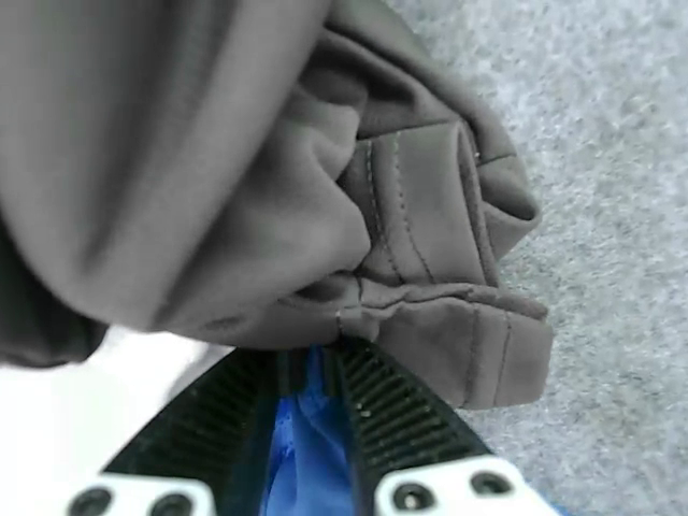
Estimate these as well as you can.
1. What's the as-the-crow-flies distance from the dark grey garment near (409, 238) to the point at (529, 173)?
3.4 centimetres
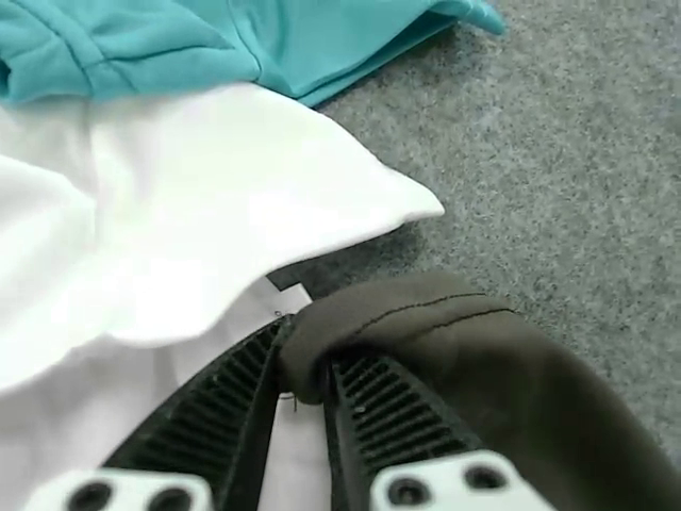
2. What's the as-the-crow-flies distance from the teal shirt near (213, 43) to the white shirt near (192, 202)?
4.8 centimetres
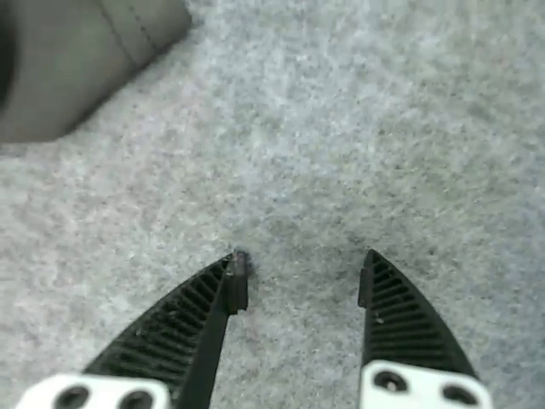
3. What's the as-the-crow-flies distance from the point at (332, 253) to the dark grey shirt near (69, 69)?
9.0 centimetres
